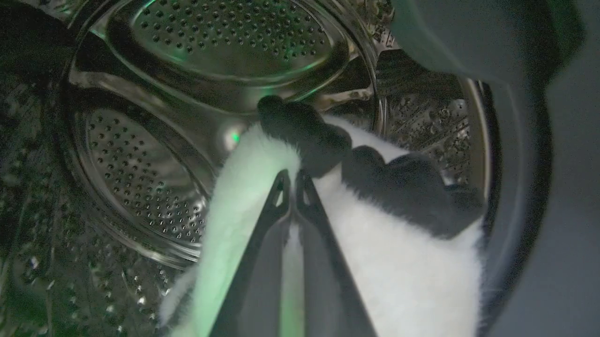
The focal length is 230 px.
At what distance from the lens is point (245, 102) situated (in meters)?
0.364

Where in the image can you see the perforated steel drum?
[140,178]

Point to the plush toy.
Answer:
[374, 262]
